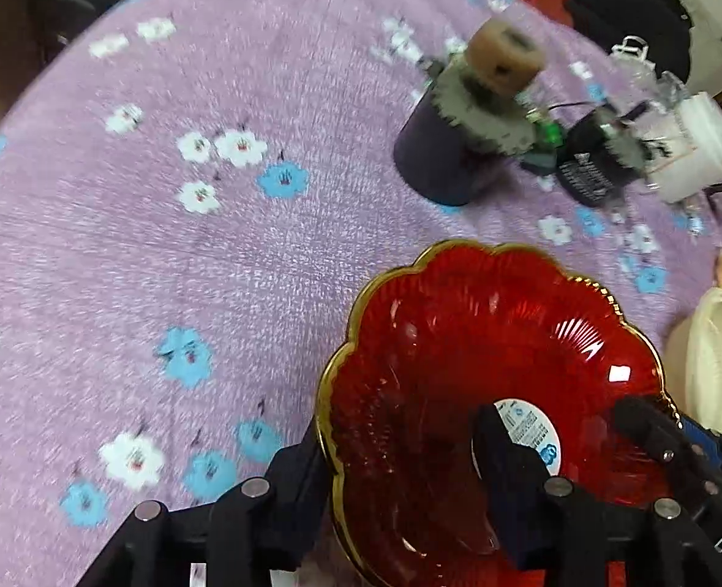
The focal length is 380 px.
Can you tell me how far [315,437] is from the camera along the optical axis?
98mm

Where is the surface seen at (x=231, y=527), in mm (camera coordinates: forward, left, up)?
(63, 28, -46)

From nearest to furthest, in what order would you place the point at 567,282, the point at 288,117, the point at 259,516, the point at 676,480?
the point at 259,516 < the point at 676,480 < the point at 567,282 < the point at 288,117

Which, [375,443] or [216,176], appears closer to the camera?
[375,443]

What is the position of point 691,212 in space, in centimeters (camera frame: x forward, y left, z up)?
(29.6, -36.8, 10.1)

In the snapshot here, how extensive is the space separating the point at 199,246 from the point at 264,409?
0.242 feet

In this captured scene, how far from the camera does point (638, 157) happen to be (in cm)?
19.6

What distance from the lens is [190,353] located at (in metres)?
0.139

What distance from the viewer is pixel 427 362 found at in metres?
0.135

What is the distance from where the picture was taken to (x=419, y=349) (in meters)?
0.134

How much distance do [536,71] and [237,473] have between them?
0.207 m

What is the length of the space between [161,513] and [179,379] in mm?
75

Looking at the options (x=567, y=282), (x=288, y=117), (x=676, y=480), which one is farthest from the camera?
(x=288, y=117)

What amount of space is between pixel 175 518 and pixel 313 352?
9.2 centimetres

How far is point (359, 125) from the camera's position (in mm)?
196

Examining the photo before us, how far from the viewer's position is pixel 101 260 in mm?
136

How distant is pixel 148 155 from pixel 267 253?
0.082 metres

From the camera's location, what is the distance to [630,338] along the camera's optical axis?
0.151 meters

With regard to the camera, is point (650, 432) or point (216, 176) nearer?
point (650, 432)

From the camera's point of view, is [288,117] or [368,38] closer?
[288,117]

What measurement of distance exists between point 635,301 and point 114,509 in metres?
0.324

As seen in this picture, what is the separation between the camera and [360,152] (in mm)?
190

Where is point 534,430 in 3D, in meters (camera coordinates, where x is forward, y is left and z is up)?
(0.137, -0.071, -0.057)
